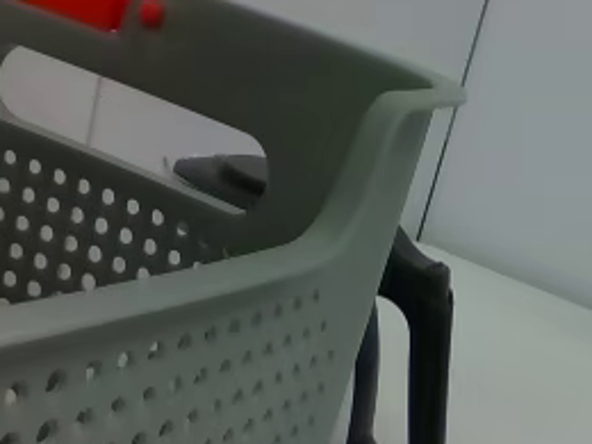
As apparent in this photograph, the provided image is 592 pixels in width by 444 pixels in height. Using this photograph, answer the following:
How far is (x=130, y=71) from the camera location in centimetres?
46.2

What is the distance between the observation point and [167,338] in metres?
0.283

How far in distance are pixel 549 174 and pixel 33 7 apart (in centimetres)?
58.2

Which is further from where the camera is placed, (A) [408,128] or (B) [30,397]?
(A) [408,128]

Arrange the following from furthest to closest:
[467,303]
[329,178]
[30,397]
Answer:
[467,303], [329,178], [30,397]

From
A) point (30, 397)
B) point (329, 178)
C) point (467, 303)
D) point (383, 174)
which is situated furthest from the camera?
point (467, 303)

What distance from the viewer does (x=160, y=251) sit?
461mm

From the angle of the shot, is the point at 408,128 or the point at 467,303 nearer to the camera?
the point at 408,128

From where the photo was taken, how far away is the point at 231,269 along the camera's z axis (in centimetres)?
29.1

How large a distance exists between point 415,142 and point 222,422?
9.2 cm

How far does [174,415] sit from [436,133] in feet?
2.491

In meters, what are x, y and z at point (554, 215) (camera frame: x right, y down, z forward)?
(0.187, -0.006, 0.992)

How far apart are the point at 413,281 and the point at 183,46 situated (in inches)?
5.22

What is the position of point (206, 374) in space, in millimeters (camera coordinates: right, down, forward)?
(-20, 34, 305)

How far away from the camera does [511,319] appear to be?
0.891 m

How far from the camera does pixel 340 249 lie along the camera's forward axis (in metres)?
0.324

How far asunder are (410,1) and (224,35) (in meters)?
0.556

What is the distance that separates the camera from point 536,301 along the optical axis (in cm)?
94.8

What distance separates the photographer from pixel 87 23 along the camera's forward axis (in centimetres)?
46.8

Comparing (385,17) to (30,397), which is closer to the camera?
(30,397)

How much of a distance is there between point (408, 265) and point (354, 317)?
0.488ft

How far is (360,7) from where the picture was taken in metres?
0.970

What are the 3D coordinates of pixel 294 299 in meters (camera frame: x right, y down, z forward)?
(0.000, 0.019, 0.333)
